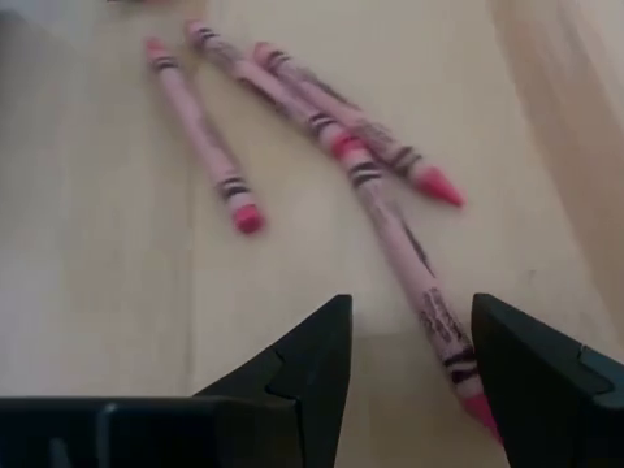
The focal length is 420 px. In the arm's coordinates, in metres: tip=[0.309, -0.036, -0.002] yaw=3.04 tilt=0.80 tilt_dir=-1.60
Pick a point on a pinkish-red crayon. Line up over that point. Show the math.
Pinkish-red crayon: at (451, 358)
Spot straight below the gripper: (416, 310)
Offset right in the image ~ 0.008 m
Offset up in the image ~ -0.012 m
Image right, in the arm's axes = (cos(yaw), sin(yaw)) = (cos(3.04), sin(3.04)) = (-0.995, 0.101)
Image up, in the arm's axes = (-sin(yaw), cos(yaw)) = (-0.101, -0.995)
Move = offset right * image right + offset up * image up = 0.008 * (-0.995, 0.101) + (-0.012) * (-0.101, -0.995) = (-0.007, 0.013) m
Target = tip + move = (0.309, -0.036) + (-0.007, 0.013) = (0.302, -0.023) m
Distance to move = sqrt((-0.007)**2 + 0.013**2) = 0.015 m
Lined up before moving (within 0.02 m)? 0.015 < 0.02, so yes
